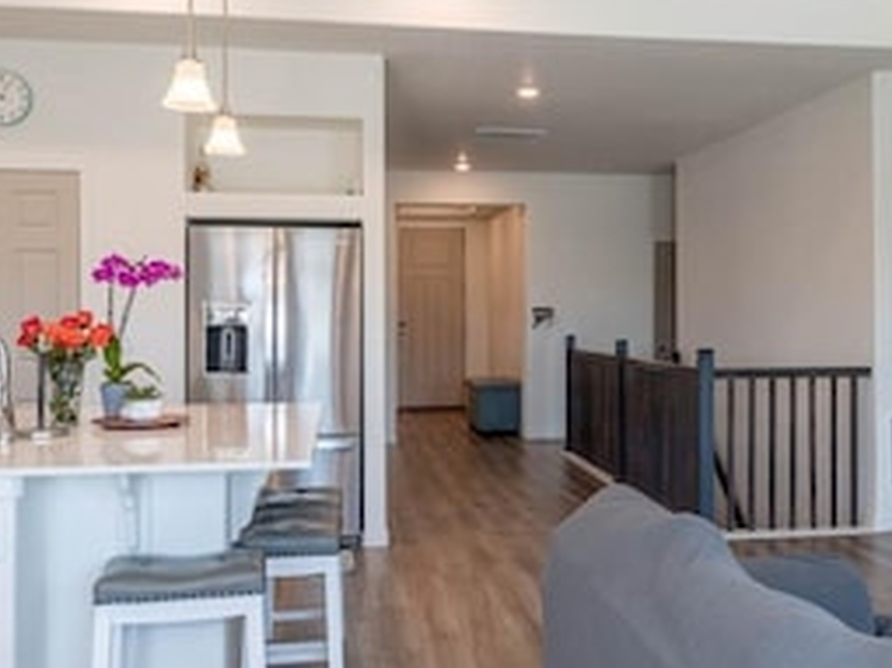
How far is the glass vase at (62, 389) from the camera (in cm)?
334.1
